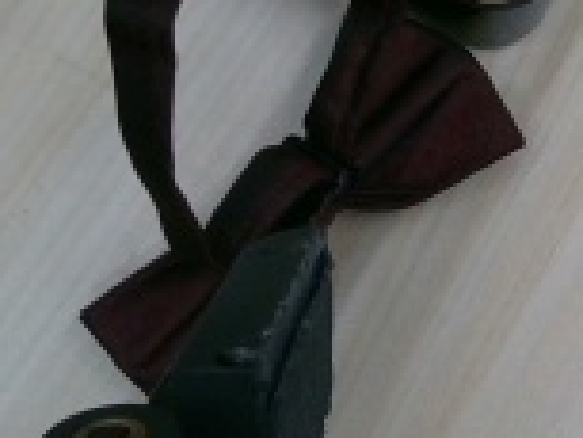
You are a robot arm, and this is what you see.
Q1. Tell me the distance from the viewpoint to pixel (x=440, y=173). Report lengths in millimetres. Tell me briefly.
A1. About 217 mm from the camera.

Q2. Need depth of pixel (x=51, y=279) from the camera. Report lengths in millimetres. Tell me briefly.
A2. Depth: 235 mm.

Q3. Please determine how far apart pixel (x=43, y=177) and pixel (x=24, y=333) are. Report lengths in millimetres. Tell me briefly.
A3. roughly 43 mm

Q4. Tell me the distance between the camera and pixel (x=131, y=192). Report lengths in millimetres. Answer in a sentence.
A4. That's 236 mm.

